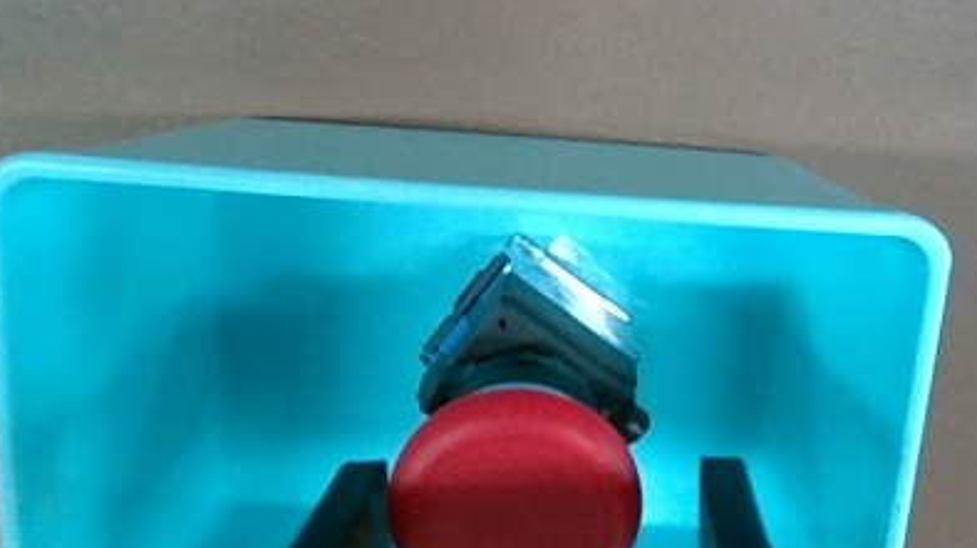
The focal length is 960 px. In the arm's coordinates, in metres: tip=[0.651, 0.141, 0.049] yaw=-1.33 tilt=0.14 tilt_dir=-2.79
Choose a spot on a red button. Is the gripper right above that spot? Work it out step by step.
Red button: pixel (514, 507)
Going straight down, the gripper lands at: (545, 510)
Gap right in the picture ≈ -0.003 m
Gap up in the picture ≈ 0.013 m
Picture right, in the arm's axes = (cos(yaw), sin(yaw)) = (cos(-1.33), sin(-1.33)) = (0.238, -0.971)
Picture up, in the arm's axes = (-sin(yaw), cos(yaw)) = (0.971, 0.238)
Move = gap right * picture right + gap up * picture up = -0.003 * (0.238, -0.971) + 0.013 * (0.971, 0.238) = (0.012, 0.006) m
New position = tip + move = (0.651, 0.141) + (0.012, 0.006) = (0.663, 0.147) m
Distance to move = sqrt(0.012^2 + 0.006^2) = 0.013 m
Lined up (within 0.02 m)? 0.013 < 0.02, so yes
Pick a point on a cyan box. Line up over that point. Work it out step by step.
Cyan box: pixel (65, 360)
Going straight down, the gripper lands at: (545, 510)
Gap right in the picture ≈ -0.078 m
Gap up in the picture ≈ 0.029 m
Picture right, in the arm's axes = (cos(yaw), sin(yaw)) = (cos(-1.33), sin(-1.33)) = (0.238, -0.971)
Picture up, in the arm's axes = (-sin(yaw), cos(yaw)) = (0.971, 0.238)
Move = gap right * picture right + gap up * picture up = -0.078 * (0.238, -0.971) + 0.029 * (0.971, 0.238) = (0.010, 0.083) m
New position = tip + move = (0.651, 0.141) + (0.010, 0.083) = (0.661, 0.224) m
Distance to move = sqrt(0.010^2 + 0.083^2) = 0.084 m
Already lined up (within 0.02 m)? 0.084 >= 0.02, so no
